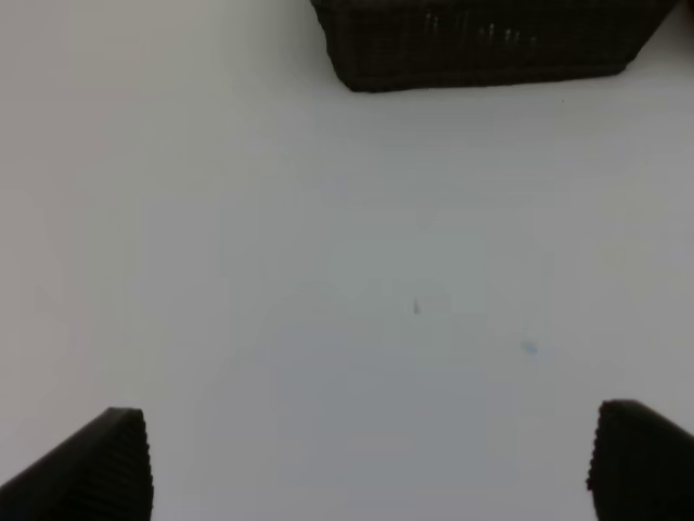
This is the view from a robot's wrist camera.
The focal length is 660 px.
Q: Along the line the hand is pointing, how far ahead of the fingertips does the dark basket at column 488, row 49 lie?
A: Around 0.407 meters to go.
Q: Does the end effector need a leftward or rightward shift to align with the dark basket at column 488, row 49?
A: Going by the photo, right.
